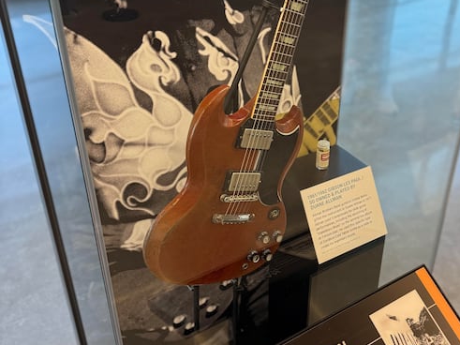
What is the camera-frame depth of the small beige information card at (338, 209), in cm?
114.7
